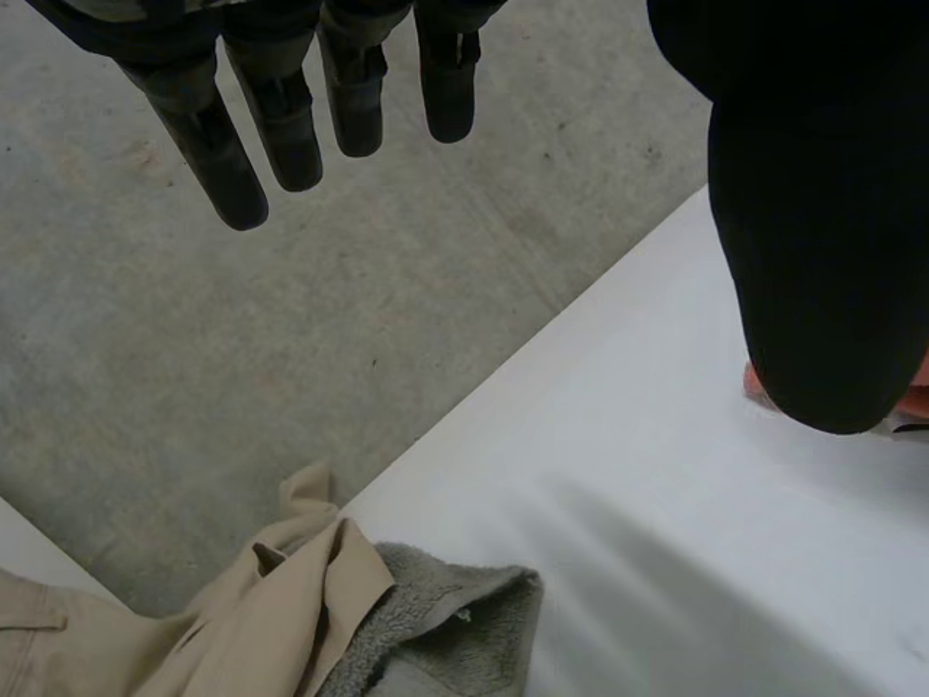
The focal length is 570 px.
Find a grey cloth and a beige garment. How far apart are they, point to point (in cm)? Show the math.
Grey cloth: at (450, 632), depth ≈ 26.2 cm
Beige garment: at (269, 628), depth ≈ 26.9 cm
Difference across the image ≈ 8.7 cm
Depth difference = 26.9 − 26.2 = 0.7 cm
Total distance = √(difference across the image² + depth difference²) = √(8.7² + 0.7²) = 8.7 cm
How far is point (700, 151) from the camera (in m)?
0.711
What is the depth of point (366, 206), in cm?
62.1
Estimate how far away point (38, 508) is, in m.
0.569
